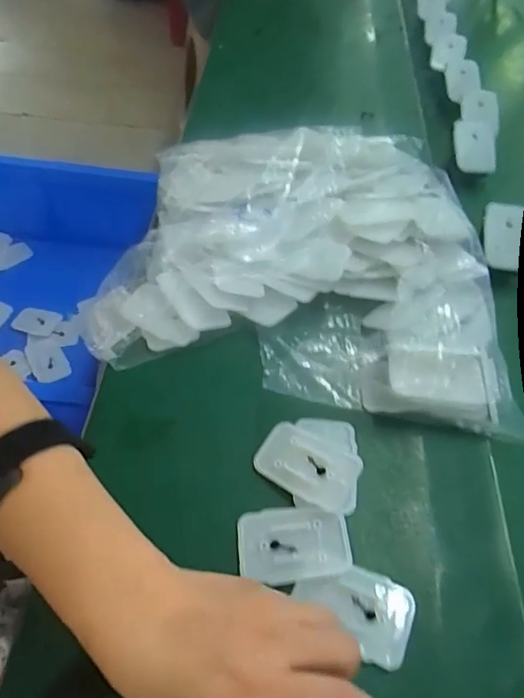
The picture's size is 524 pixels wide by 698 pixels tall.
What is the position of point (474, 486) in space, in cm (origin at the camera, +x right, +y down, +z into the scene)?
(14.3, 9.3, 34.3)

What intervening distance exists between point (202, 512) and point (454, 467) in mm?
177

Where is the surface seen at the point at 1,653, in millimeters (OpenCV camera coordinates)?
(-149, 174, 292)

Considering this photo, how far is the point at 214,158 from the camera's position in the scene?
19.21 inches

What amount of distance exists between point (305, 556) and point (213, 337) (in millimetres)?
183

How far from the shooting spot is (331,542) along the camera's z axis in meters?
0.323

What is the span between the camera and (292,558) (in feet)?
1.040

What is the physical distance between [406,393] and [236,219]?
0.196 m

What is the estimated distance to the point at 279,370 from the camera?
16.02 inches

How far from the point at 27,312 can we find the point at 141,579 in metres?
0.590

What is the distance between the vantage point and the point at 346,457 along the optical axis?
351 mm

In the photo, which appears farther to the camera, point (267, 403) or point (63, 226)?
point (63, 226)

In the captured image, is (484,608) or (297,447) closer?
(484,608)

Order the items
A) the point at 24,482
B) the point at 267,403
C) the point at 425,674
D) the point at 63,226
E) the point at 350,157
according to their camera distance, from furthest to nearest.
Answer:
the point at 63,226
the point at 350,157
the point at 267,403
the point at 425,674
the point at 24,482

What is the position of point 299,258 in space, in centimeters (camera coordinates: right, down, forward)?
(3.1, -7.7, 43.3)

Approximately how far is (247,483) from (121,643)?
14.2 centimetres

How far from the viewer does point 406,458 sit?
1.201 feet

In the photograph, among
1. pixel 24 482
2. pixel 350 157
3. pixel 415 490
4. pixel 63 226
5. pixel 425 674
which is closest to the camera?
pixel 24 482

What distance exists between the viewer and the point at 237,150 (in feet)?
1.575

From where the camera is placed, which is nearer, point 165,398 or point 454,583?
point 454,583

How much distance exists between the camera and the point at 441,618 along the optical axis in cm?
30.2

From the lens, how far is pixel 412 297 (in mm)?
426

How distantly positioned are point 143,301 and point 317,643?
0.282 m
